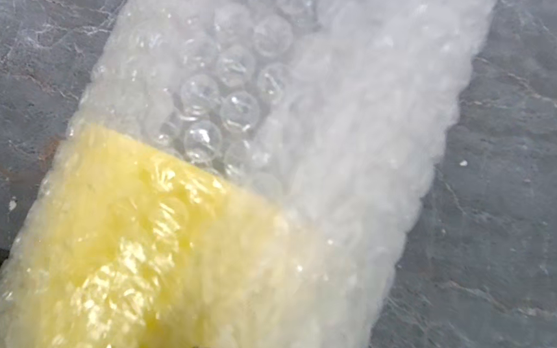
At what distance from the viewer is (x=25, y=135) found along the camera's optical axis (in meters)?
0.176

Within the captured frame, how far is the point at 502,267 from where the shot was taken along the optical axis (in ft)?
0.689

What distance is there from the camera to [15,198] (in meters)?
0.173

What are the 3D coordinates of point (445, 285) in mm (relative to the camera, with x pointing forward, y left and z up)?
(205, -63, -41)

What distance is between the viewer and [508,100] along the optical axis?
218 mm

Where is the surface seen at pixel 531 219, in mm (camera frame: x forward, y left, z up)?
(214, -99, -16)

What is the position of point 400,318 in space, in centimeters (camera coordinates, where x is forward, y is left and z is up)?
(20.1, -4.5, -5.3)

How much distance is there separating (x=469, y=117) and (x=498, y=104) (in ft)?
0.046

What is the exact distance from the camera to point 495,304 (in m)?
0.208

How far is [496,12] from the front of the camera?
0.725 ft

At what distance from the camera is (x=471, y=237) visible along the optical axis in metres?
0.209

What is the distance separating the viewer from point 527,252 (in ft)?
0.698

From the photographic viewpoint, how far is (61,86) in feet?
0.593
